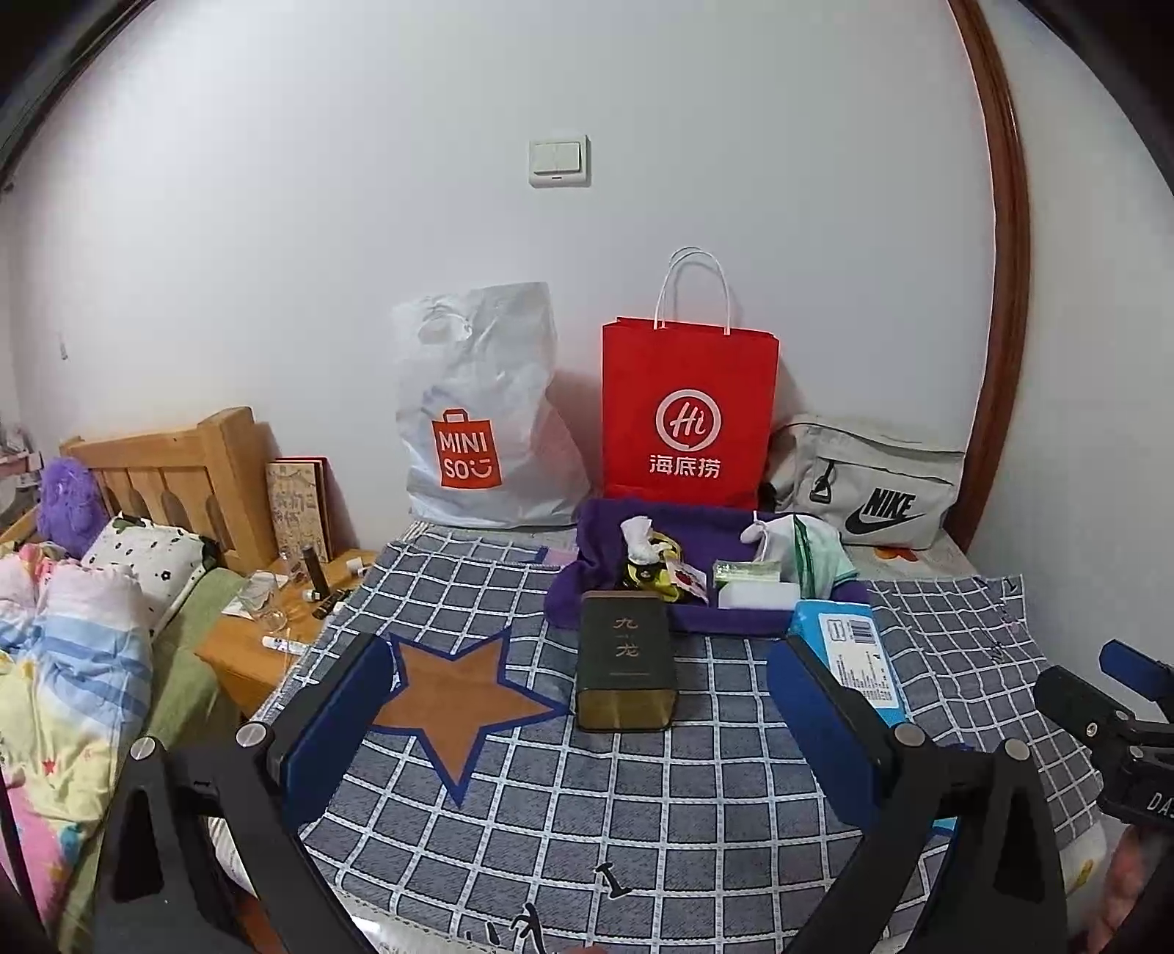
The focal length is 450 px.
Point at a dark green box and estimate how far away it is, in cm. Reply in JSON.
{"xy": [624, 660], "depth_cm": 33.7}
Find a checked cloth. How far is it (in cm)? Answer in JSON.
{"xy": [660, 807], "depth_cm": 27.8}
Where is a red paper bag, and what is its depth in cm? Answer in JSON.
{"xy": [686, 410], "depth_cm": 55.0}
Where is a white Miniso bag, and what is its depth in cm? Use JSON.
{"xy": [478, 410], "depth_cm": 49.3}
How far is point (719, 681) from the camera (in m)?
0.385
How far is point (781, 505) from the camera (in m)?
0.630
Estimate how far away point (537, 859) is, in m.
0.241
